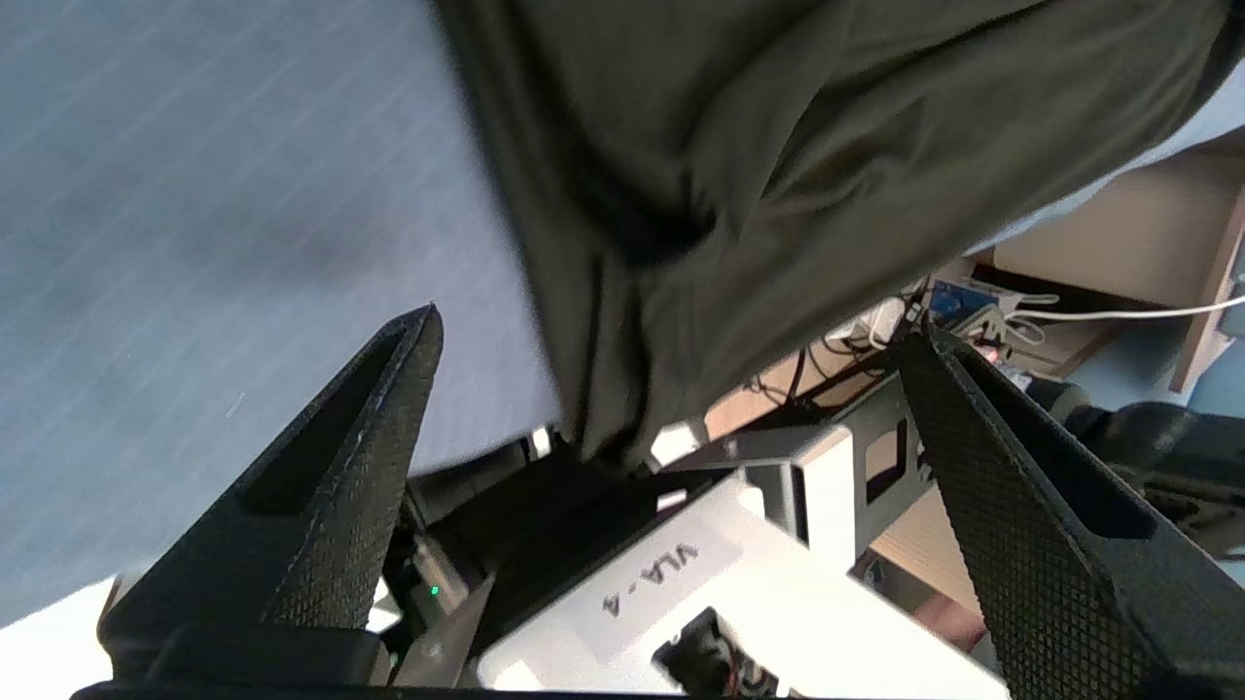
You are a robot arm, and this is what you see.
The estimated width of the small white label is 41 mm.
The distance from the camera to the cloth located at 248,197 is 115 mm.
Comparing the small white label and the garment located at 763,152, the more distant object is the small white label.
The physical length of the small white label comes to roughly 94 mm.
